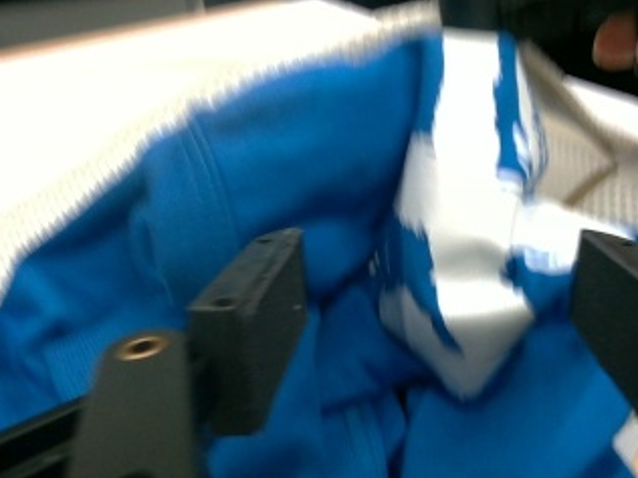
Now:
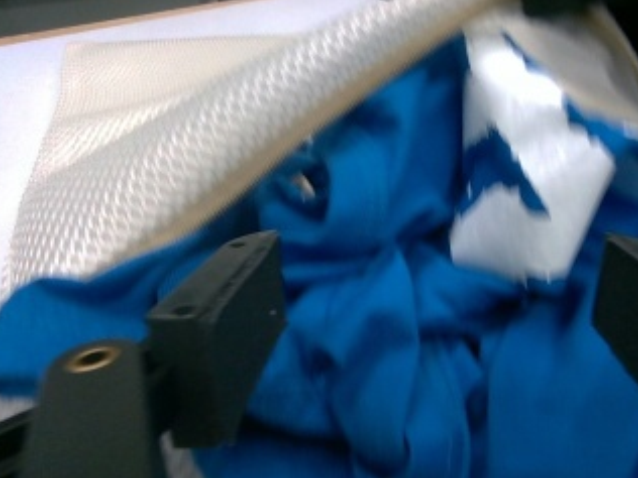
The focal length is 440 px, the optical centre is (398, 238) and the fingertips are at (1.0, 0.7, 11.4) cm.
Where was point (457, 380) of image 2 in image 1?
[381, 441]
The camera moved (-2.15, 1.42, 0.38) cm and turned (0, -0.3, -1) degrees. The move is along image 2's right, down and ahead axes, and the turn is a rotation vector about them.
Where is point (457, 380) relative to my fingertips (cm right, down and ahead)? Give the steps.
Match in image 1: (381, 441)
Lens distortion: small
Corrected for the turn = (381, 441) rotated by (0, 0.3, 1) degrees = (380, 441)
Parallax in x = 380 - 457 = -77 px
Pixels from centre = 380 - 398 = -18 px
Depth = (focal length · move right - pixels from centre · move ahead) / parallax = (440 · (-2.15) - (-18) · 0.38) / (-77) = (-946 - (-6.84)) / (-77) = -939.16 / (-77) = 12.2 cm
Right of the camera = (x - centre x) · depth / focal length = (457 - 398) · 12.2 / 440 = 1.6 cm
Down from the camera = (y - centre y) · depth / focal length = (380 - 238) · 12.2 / 440 = 3.9 cm
Offset = (right, down, depth) - fingertips = (1.6, 3.9, 12.2) - (1.0, 0.7, 11.4) = (0.6, 3.2, 0.8) cm
Between the fingers? no
